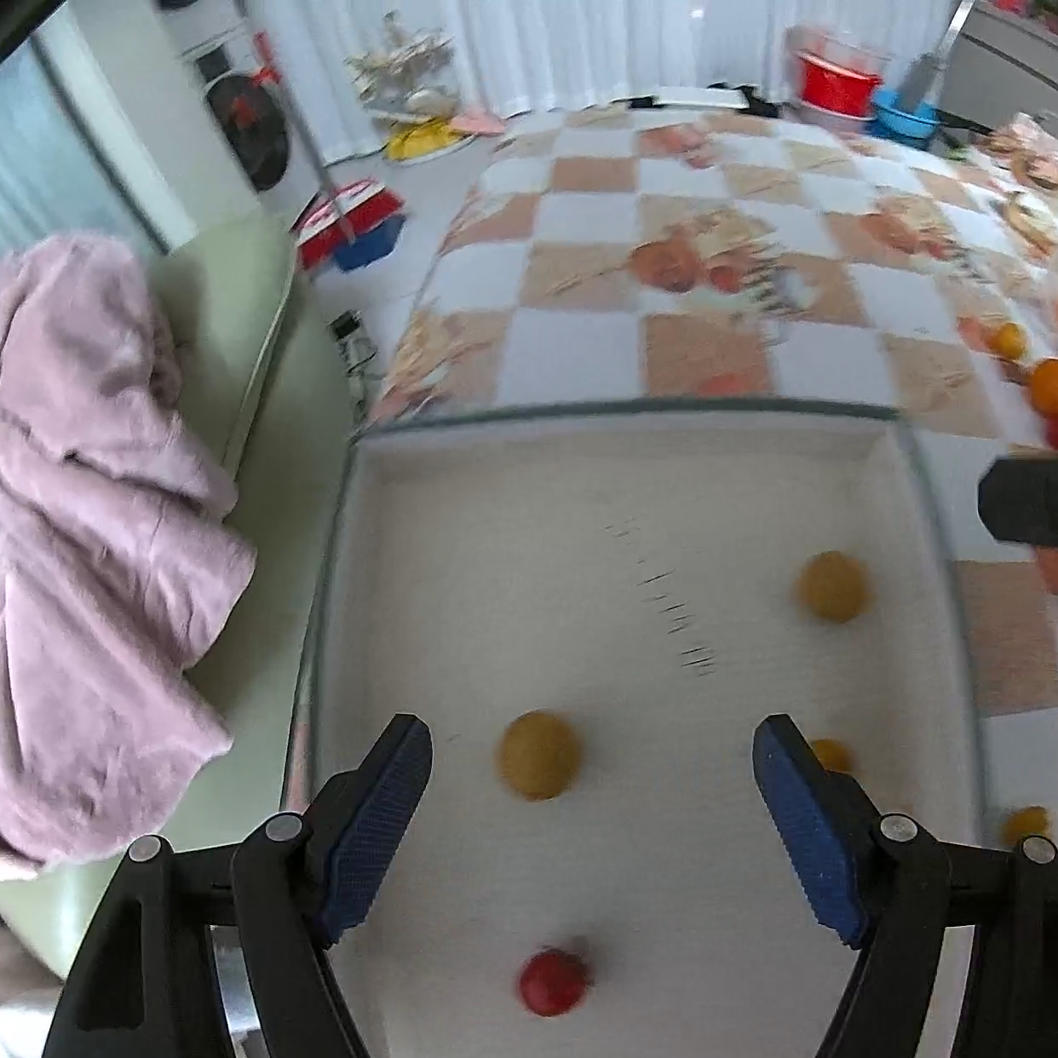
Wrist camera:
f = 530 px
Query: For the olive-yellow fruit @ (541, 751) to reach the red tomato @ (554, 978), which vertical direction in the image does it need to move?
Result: Down.
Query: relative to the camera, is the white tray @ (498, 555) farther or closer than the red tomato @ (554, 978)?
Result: Farther.
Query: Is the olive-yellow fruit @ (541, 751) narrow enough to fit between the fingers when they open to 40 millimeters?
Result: Yes.
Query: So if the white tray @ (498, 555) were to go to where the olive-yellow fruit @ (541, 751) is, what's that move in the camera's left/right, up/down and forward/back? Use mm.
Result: 20 millimeters to the right, 58 millimeters down, 46 millimeters back.
